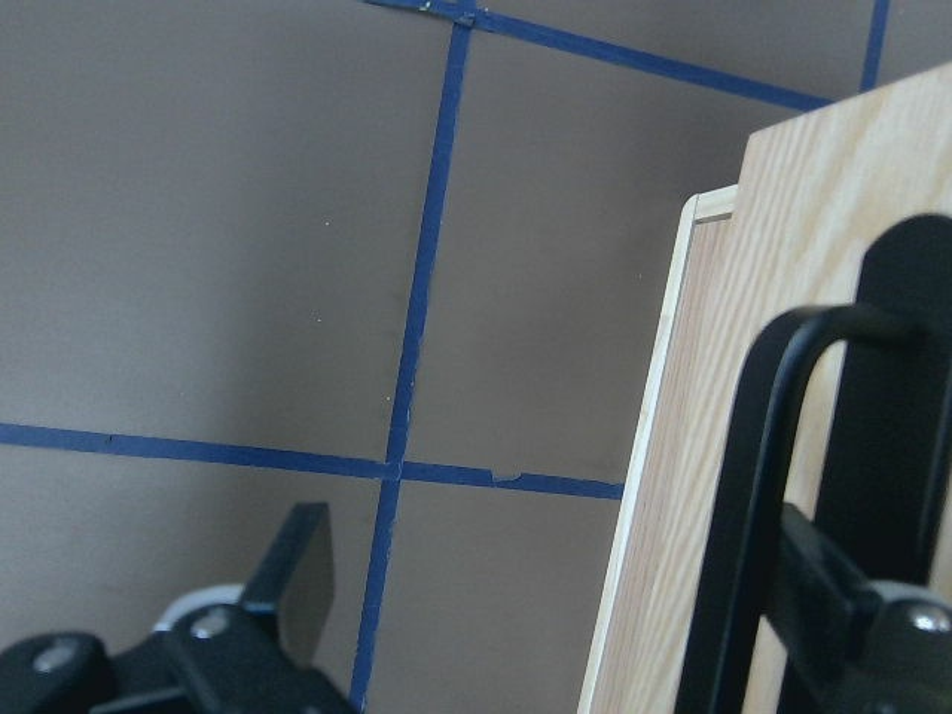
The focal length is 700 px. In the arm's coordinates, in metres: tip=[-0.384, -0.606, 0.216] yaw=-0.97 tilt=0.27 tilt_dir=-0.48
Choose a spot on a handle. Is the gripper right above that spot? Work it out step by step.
Handle: pixel (735, 534)
Where the gripper would land: (424, 399)
Offset right in the picture ~ 0.028 m
Offset up in the picture ~ 0.006 m, ignoring height (the point only appears below the landing spot because of the viewpoint)
Picture right, in the arm's axes = (cos(yaw), sin(yaw)) = (cos(-0.97), sin(-0.97)) = (0.565, -0.825)
Picture up, in the arm's axes = (-sin(yaw), cos(yaw)) = (0.825, 0.565)
Move = offset right * picture right + offset up * picture up = 0.028 * (0.565, -0.825) + 0.006 * (0.825, 0.565) = (0.021, -0.020) m
Goal = tip + move = (-0.384, -0.606) + (0.021, -0.020) = (-0.363, -0.626) m
Distance to move = sqrt(0.021**2 + (-0.020)**2) = 0.029 m
Lined up (within 0.02 m)? 0.029 >= 0.02, so no
